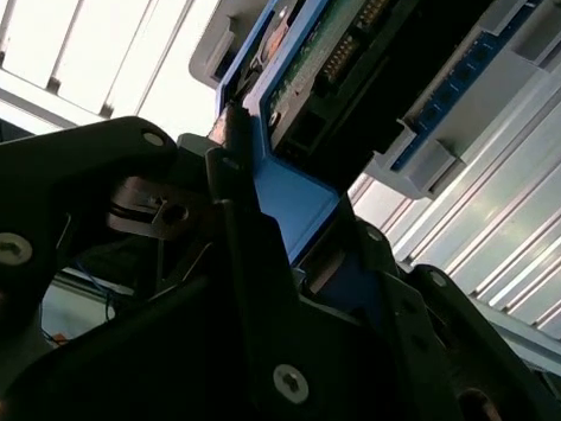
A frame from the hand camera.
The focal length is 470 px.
[INFO] camera range to the surface at <362, 27>: 0.12 meters
[INFO] the surface at <497, 204> distance to camera: 0.39 meters
[INFO] the surface at <182, 304> depth value: 0.08 meters
[INFO] the surface at <412, 172> depth (from camera): 0.36 meters
[INFO] the surface at <412, 172> → the surface at <497, 204> length: 0.09 meters
[INFO] measured distance the surface at <53, 225> to the surface at <362, 27>: 0.08 meters
[INFO] 3D dist the surface at <27, 164> to the surface at <166, 26>: 0.25 meters
